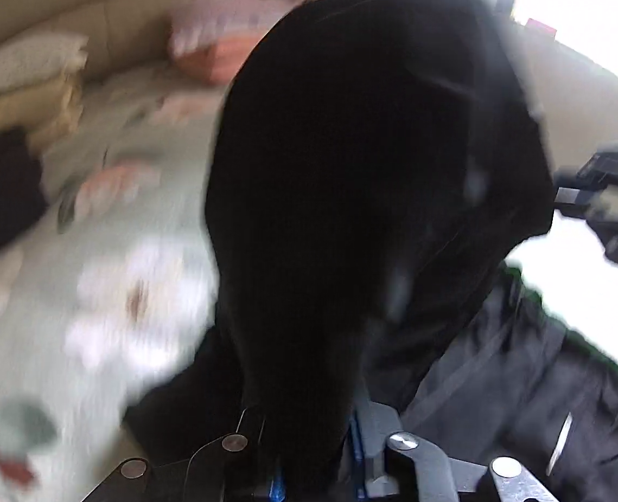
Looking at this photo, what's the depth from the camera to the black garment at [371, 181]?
From where the picture was taken, the black garment at [371, 181] is about 6.3 centimetres away.
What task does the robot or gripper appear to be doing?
Handling or folding black clothing
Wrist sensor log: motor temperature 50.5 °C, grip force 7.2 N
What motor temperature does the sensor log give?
50.5 °C
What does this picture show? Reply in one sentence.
A gripper holds up a piece of black fabric above a pale, flower-patterned cover, with more dark fabric and some cushions or folded cloth around it.
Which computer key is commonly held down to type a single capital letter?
The Shift key
